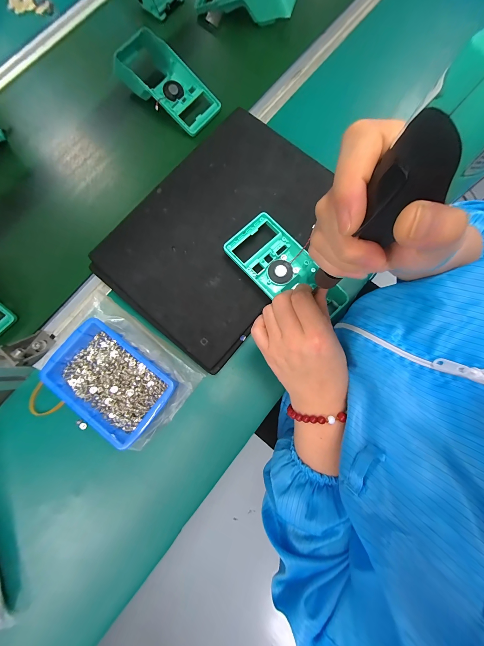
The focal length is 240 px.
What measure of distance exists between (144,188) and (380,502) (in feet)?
1.851

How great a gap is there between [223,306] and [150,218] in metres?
0.176

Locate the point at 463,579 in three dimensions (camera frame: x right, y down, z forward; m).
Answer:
(0.129, 0.149, 0.138)

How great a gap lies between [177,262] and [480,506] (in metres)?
0.373

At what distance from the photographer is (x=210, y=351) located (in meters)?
0.324

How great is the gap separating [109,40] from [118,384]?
683mm

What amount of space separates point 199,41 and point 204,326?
1.944 ft

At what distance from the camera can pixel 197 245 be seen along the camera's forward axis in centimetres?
34.9

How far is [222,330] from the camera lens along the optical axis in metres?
0.329

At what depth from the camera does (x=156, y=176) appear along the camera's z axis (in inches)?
17.67

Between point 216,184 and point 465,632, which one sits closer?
point 465,632

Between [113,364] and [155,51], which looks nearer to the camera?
[113,364]

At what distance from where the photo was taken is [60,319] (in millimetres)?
362

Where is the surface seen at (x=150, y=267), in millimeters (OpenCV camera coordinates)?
(-133, -81, 347)

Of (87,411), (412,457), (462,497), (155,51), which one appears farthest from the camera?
(155,51)

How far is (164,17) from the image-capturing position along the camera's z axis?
0.463 m

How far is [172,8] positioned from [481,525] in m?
0.863

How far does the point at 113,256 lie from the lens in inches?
13.65

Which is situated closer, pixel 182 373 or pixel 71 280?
pixel 182 373

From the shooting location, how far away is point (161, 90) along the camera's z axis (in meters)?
0.413

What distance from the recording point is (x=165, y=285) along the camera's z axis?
34.1 centimetres

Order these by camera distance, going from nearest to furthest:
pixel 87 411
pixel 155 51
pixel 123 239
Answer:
pixel 87 411 < pixel 123 239 < pixel 155 51

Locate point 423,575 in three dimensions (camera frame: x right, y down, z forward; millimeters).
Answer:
(109, 152, 143)
